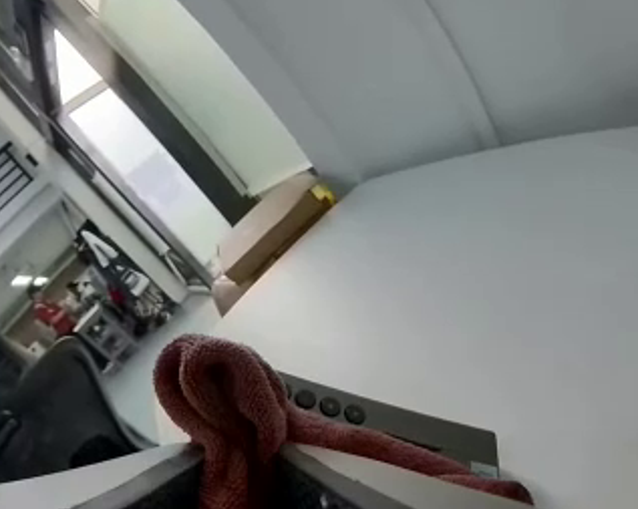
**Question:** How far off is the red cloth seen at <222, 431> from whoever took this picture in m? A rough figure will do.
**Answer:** Approximately 0.08 metres.

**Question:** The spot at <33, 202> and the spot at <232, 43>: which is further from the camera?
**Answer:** The spot at <33, 202>.

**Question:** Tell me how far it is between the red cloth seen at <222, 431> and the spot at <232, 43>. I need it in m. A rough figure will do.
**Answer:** Approximately 0.69 metres.

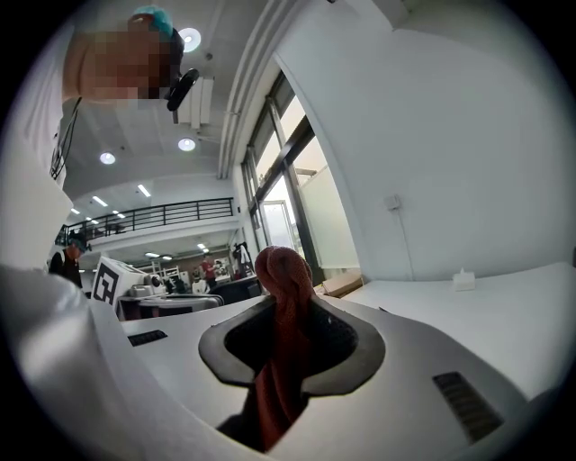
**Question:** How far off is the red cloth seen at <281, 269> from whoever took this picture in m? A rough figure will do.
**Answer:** Approximately 0.10 metres.

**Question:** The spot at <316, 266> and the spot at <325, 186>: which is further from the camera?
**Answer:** The spot at <316, 266>.

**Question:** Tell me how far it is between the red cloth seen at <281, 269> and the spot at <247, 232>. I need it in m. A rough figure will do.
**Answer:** Approximately 3.98 metres.

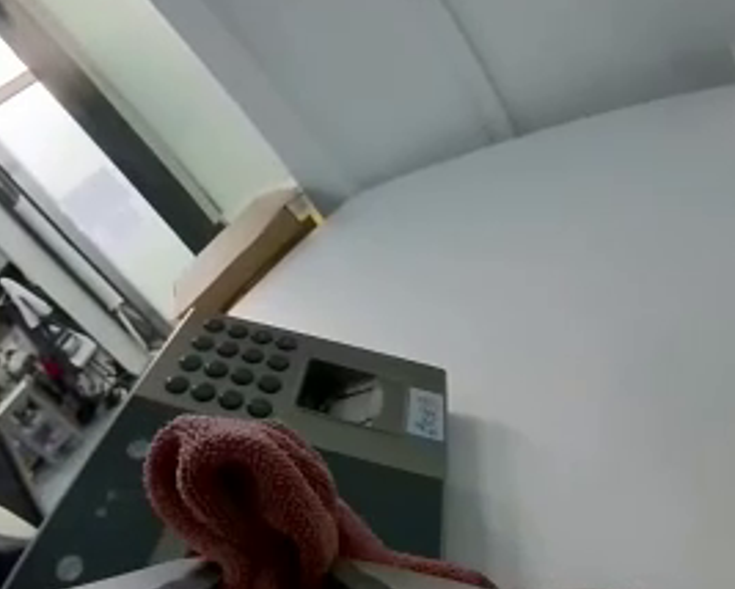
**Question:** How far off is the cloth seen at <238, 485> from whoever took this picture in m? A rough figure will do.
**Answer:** Approximately 0.08 metres.

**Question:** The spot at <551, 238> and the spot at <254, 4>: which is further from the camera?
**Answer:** The spot at <254, 4>.

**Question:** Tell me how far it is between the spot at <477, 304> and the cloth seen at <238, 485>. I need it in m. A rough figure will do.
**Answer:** Approximately 0.23 metres.

